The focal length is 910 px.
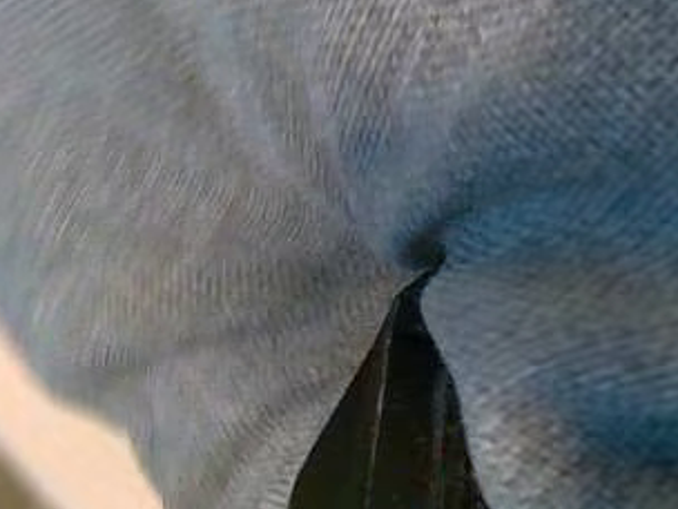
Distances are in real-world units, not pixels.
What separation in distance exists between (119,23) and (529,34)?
0.06 metres

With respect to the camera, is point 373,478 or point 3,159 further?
point 3,159

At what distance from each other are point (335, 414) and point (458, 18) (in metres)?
0.03

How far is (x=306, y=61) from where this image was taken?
0.07 meters

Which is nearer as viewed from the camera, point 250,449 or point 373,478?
point 373,478

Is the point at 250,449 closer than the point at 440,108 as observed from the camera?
No

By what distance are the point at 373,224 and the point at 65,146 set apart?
0.05 m

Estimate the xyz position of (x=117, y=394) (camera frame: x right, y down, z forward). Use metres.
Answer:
(-0.029, 0.018, 0.129)

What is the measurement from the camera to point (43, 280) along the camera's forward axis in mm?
128

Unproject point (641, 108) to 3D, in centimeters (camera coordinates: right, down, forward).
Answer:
(1.9, -0.9, 5.4)

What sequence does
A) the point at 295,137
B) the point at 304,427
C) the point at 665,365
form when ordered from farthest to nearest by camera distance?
the point at 304,427 > the point at 295,137 > the point at 665,365

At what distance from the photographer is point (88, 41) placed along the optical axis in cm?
10.8

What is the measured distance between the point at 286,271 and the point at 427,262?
0.04m

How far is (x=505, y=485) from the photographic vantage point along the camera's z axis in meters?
0.06

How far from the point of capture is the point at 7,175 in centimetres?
12.6

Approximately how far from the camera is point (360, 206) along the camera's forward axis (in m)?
0.08

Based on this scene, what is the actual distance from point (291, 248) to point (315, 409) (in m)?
0.02

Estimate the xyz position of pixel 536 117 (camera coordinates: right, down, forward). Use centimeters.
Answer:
(1.3, -0.9, 5.9)

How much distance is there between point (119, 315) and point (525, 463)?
7.3 centimetres

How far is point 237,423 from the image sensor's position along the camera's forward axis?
11.5 centimetres

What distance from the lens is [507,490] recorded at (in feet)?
0.21

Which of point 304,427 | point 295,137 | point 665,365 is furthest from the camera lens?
point 304,427

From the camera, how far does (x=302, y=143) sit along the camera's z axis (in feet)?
0.29
